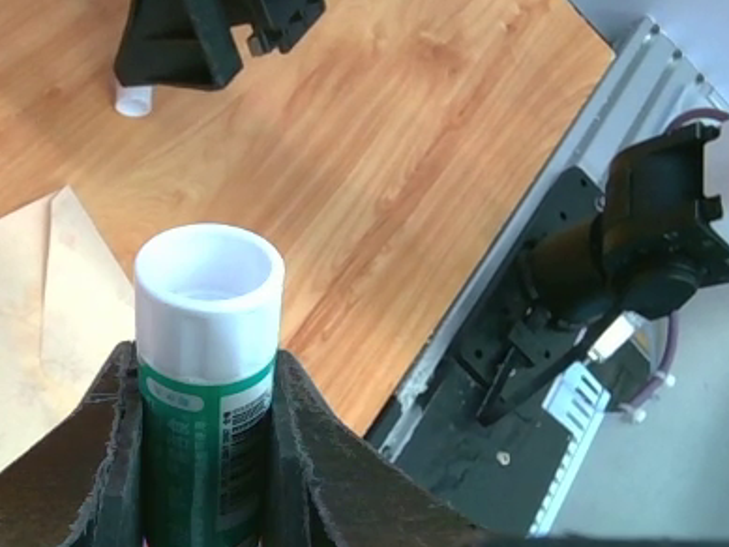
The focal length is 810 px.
Checking: how far is pixel (555, 469) from my camera right now (cm)? Reply in plain English. 53.8 centimetres from the camera.
Please estimate how far pixel (555, 469) lies from pixel (342, 171). Use cm. Reply in plain English. 23.0 centimetres
Tell me the distance from the viewpoint to pixel (420, 435). Use cm. Reply in plain English. 49.4 centimetres.
